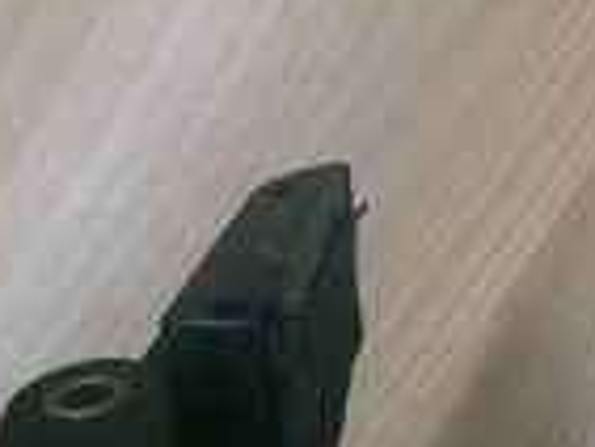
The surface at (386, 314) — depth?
14.4 cm
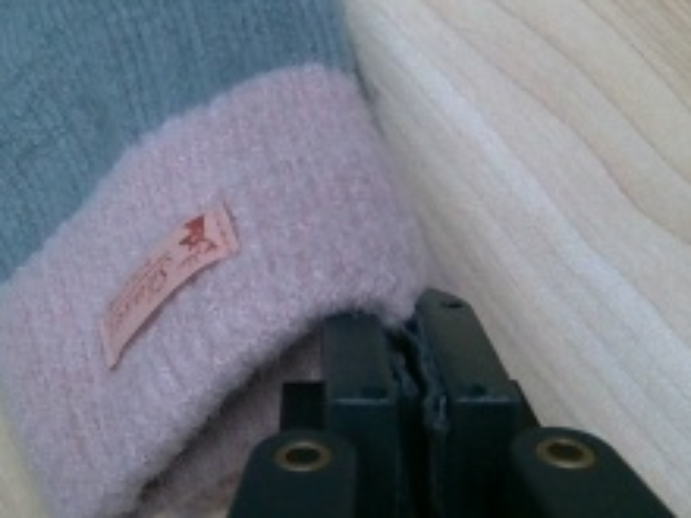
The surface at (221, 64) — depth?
16.9 cm
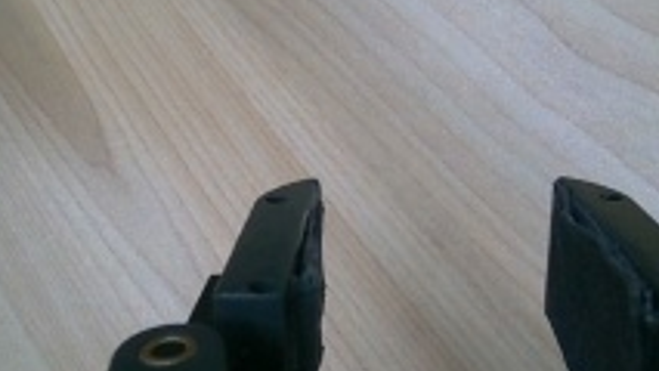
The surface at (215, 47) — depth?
18.3 cm
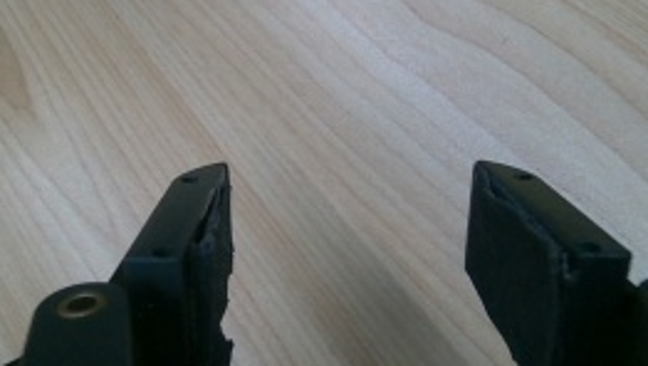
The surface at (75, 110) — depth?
15.8 cm
